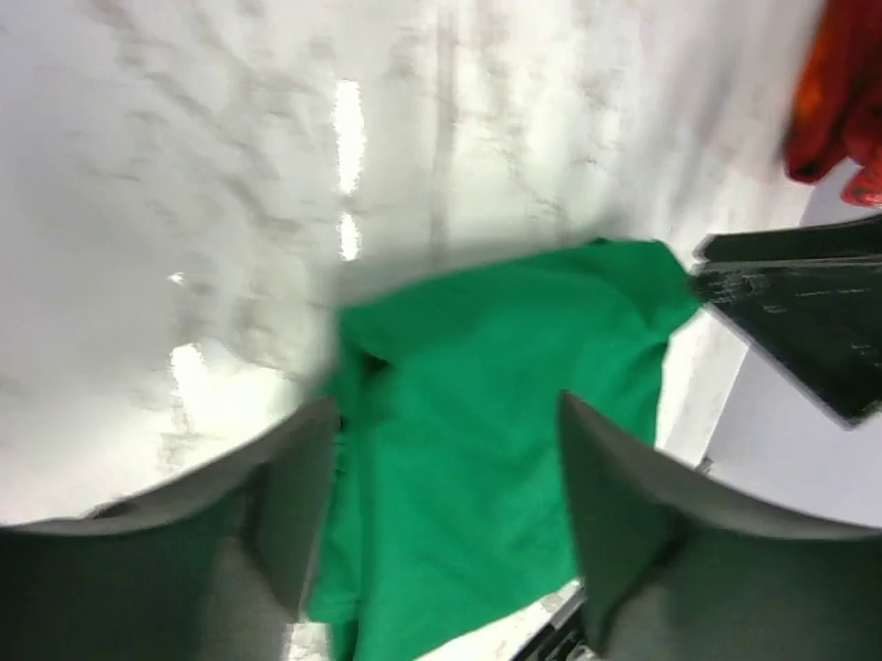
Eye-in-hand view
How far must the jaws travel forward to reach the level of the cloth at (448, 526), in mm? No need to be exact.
8
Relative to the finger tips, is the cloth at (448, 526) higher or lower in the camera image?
lower
